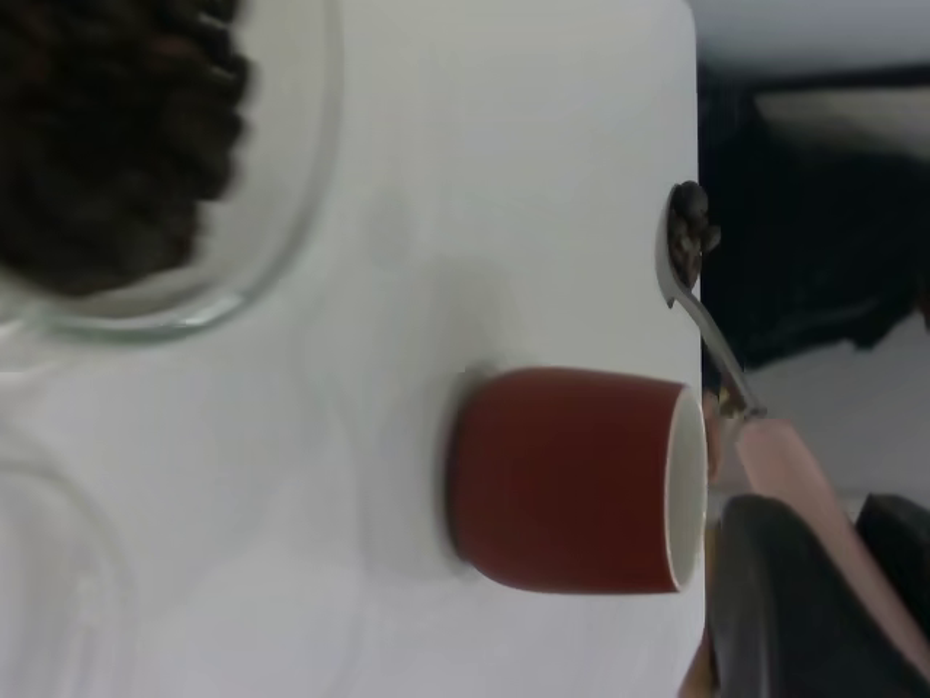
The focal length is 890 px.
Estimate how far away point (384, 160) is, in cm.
31.2
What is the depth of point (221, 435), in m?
0.236
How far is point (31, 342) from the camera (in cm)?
18.4
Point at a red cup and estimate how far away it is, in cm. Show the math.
Pixel: (579, 466)
Edge pixels: (577, 371), (577, 592)
Size in pixels = 592 − 371 = 221 px
Actual size ≈ 8.6 cm
Depth = focal length × actual size ÷ size in pixels = 890 × 8.6 ÷ 221 = 34.6 cm
